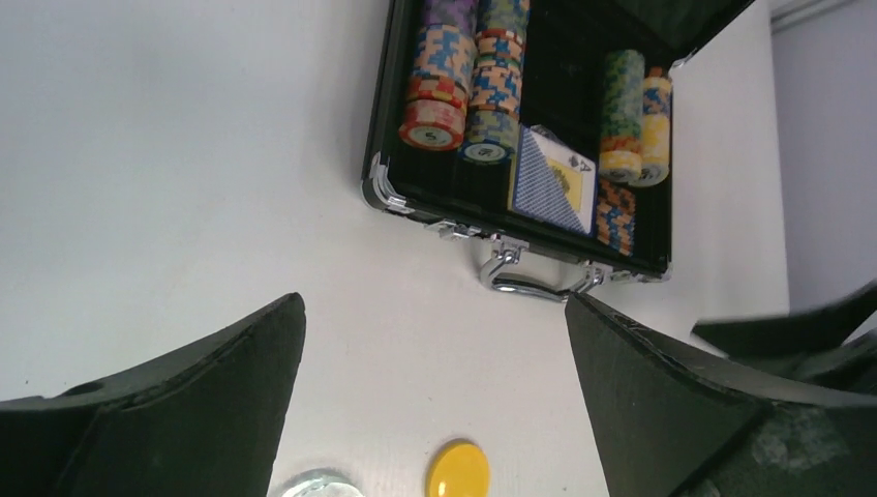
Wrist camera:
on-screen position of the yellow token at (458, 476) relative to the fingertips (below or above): Below
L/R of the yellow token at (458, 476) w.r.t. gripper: Right
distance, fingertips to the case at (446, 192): 5.6 inches
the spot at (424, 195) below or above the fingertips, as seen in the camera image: Above
